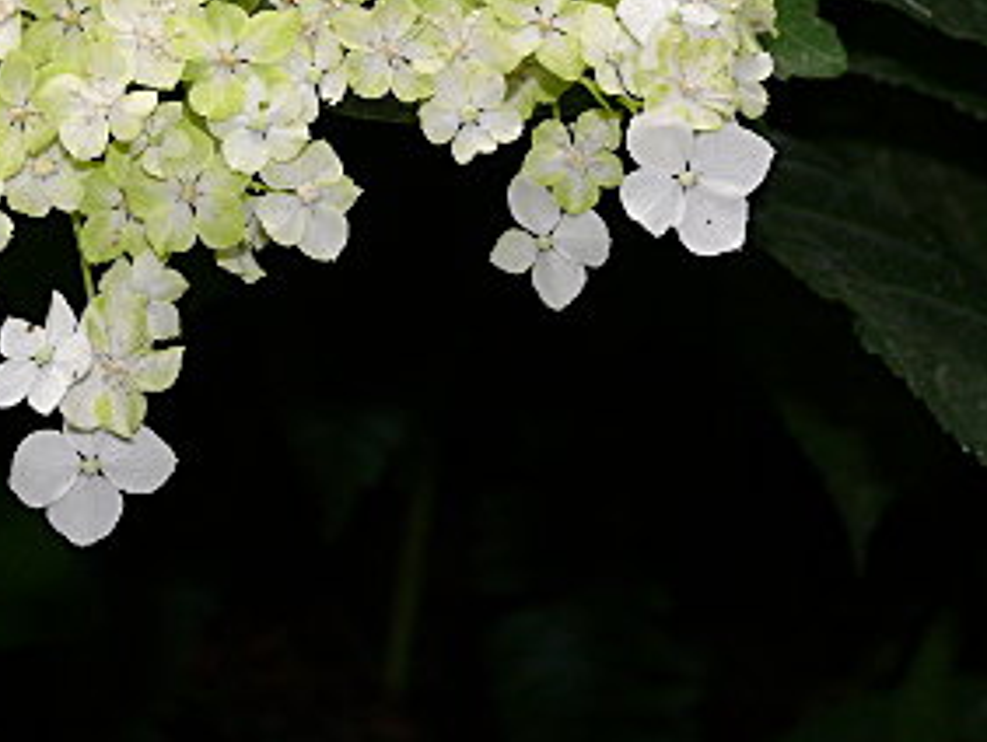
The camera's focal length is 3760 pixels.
nearest pick (point (x=831, y=208), point (x=169, y=124))	point (x=169, y=124)
the four-petaled flower @ (x=89, y=477) distance to camera	417 millimetres
depth of point (x=656, y=12)	414 millimetres
point (x=579, y=211) depth from viewpoint	424 millimetres
spatial distance the four-petaled flower @ (x=89, y=477) to point (x=656, y=12)	81 millimetres
